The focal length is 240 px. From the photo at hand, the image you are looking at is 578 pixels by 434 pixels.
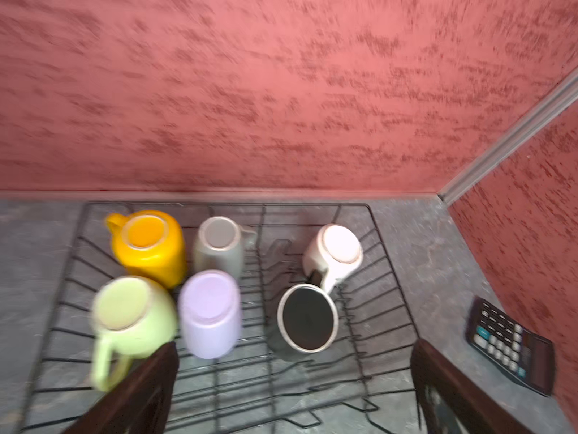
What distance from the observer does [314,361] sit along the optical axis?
0.403 metres

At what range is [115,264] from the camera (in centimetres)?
40.7

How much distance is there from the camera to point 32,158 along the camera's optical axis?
40.3 centimetres

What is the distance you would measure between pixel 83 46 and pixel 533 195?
0.860 metres

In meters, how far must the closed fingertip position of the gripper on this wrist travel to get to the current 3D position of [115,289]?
0.263

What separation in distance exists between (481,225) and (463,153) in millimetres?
202

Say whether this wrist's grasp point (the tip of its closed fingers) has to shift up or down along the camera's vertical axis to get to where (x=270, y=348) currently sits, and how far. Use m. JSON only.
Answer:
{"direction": "down", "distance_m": 0.144}

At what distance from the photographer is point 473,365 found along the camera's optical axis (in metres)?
0.467

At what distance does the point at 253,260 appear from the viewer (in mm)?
467

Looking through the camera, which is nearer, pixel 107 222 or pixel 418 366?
pixel 418 366

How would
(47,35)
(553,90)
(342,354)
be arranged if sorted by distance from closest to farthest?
1. (47,35)
2. (342,354)
3. (553,90)

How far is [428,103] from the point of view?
0.453 metres

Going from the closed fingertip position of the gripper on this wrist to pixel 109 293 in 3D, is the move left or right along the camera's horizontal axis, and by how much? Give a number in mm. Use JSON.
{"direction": "left", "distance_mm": 197}

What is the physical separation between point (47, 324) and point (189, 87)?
36.9cm

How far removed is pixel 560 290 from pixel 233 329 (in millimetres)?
682

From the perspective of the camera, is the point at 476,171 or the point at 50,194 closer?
the point at 50,194

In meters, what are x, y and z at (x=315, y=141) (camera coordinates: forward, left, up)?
(0.476, -0.052, 0.138)

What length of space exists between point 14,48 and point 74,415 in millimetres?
413

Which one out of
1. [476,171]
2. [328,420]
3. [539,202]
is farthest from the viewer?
[476,171]

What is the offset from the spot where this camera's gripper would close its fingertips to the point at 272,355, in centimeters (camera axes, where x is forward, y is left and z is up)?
(29.7, 2.7, -15.6)

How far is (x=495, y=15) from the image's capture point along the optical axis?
13.55 inches

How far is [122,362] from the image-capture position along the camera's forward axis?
1.013 feet

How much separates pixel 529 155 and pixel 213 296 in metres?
0.737

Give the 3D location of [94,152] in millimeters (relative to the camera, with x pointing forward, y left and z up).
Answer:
(412, 323, 101)

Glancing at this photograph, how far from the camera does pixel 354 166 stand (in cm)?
56.0

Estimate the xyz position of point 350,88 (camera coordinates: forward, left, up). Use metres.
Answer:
(0.396, -0.102, 0.196)

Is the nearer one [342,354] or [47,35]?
[47,35]
